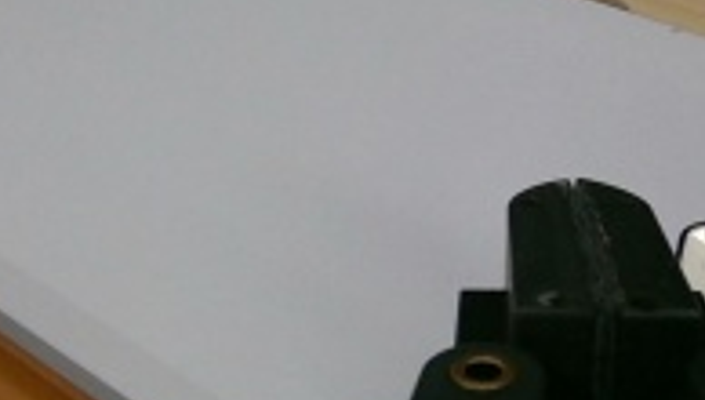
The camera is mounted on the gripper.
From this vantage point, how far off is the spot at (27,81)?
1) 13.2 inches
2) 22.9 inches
1
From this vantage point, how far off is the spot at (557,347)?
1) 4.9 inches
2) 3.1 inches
2
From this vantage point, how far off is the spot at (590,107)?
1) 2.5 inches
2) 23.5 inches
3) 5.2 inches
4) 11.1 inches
4
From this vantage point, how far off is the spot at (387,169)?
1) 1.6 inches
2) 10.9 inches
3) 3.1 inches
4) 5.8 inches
2
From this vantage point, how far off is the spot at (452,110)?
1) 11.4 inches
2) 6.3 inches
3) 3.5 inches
1
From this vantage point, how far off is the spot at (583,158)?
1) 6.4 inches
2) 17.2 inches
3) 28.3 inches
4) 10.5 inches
4
